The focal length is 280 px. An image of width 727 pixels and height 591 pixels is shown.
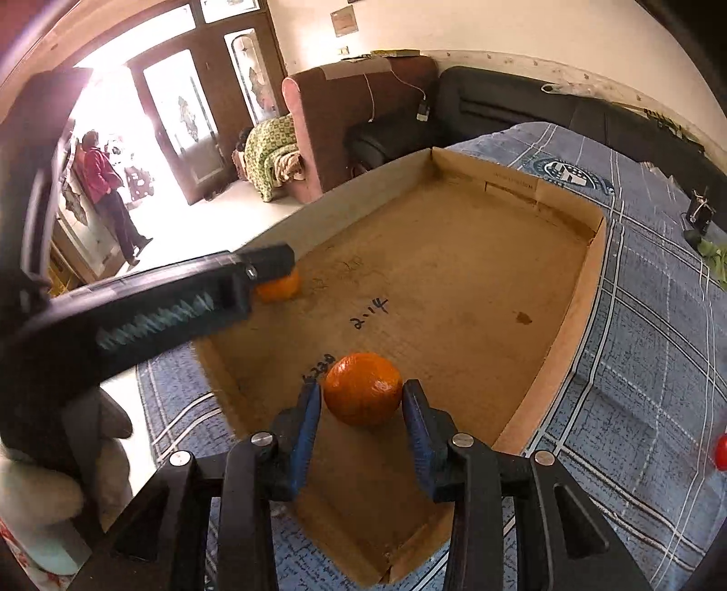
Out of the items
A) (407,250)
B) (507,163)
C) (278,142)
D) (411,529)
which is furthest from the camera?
(278,142)

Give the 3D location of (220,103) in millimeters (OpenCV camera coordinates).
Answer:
(-1492, -2270, 2093)

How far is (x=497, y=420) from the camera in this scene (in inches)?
4.90

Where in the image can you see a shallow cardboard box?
(586,282)

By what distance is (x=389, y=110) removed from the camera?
1254 mm

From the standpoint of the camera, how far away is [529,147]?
34.1 centimetres

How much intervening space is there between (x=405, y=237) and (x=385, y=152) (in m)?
1.179

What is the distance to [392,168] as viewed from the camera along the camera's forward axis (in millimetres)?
253

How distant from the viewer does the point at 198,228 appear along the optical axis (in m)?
2.101

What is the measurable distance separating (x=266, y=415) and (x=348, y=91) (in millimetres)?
1522

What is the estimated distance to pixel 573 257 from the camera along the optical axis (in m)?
0.183

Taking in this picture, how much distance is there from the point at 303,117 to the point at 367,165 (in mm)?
423

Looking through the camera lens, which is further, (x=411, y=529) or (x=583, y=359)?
(x=583, y=359)

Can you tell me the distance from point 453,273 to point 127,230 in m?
2.973

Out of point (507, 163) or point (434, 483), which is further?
point (507, 163)

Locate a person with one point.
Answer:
[105,182]

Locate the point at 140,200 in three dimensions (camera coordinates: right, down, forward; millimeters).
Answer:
(-2883, -1503, 2619)

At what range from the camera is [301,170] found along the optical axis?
1500mm

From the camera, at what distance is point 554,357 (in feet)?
0.404
